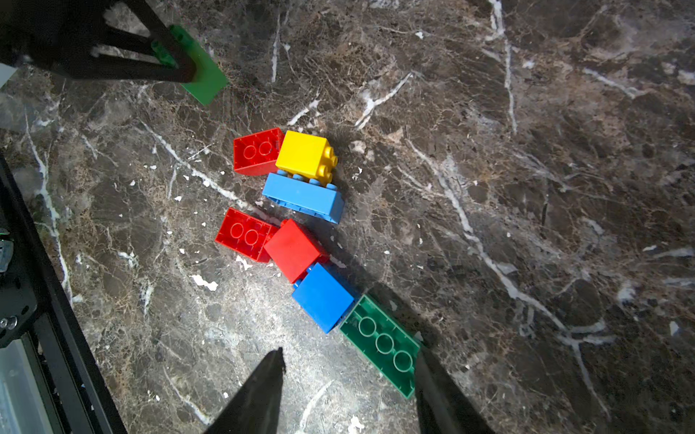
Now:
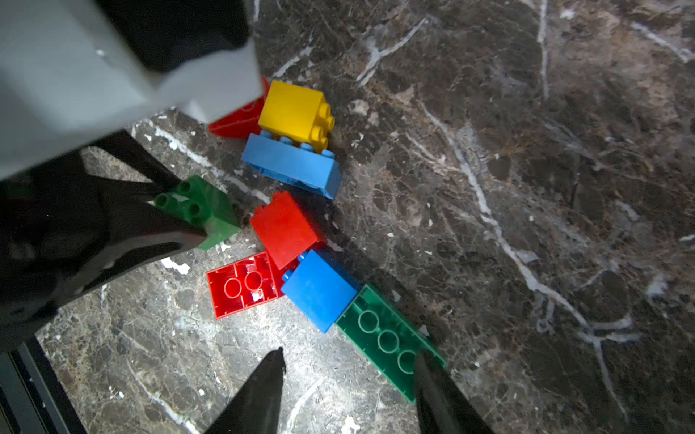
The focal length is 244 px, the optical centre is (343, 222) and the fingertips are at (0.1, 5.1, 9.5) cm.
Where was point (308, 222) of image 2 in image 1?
[311, 241]
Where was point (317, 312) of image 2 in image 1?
[320, 317]
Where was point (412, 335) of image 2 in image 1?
[405, 338]
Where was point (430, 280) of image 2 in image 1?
[422, 291]
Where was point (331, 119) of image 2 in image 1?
[334, 158]
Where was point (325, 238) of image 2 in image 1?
[329, 255]
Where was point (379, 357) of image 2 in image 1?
[378, 359]
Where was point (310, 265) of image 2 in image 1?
[315, 275]
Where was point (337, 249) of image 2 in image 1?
[341, 265]
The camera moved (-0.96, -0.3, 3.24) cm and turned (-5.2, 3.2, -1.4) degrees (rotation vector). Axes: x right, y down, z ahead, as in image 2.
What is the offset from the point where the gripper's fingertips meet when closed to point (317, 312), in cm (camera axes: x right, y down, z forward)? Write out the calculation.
Match in image 1: (320, 317)
Lens distortion: small
With the camera's turn undone = (320, 317) rotated by (5.2, -3.2, 1.4) degrees = (305, 292)
Disparity in y = 292 - 312 = -20 px
Pixels from centre = 292 - 222 = 70 px
Depth = (focal length × move down - pixels from centre × move ahead) / disparity = (244 × (-0.3) - 70 × 3.24) / (-20) = (-73.2 - 226.8) / (-20) = -300 / (-20) = 15.0 cm
Right of the camera ≈ -1.6 cm
Down from the camera ≈ 5.1 cm
From the fingertips = (right, down, depth) - fingertips = (-1.6, 5.1, 15.0) - (0.1, 5.1, 9.5) = (-1.7, 0.0, 5.5) cm
Would closing now pinch that exact spot? no
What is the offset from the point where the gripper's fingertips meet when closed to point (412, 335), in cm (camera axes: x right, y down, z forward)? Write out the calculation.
Match in image 1: (405, 338)
Lens distortion: small
With the camera's turn undone = (405, 338) rotated by (5.2, -3.2, 1.4) degrees = (386, 312)
Disparity in x = 386 - 412 = -26 px
Pixels from centre = 386 - 343 = 43 px
Depth = (focal length × move right - pixels from centre × move ahead) / disparity = (244 × (-0.96) - 43 × 3.24) / (-26) = (-234.24 - 139.32) / (-26) = -373.56 / (-26) = 14.4 cm
Right of the camera ≈ 4.0 cm
Down from the camera ≈ 6.2 cm
From the fingertips = (right, down, depth) - fingertips = (4.0, 6.2, 14.4) - (0.1, 5.1, 9.5) = (3.9, 1.1, 4.9) cm
Would closing now pinch that exact spot? no
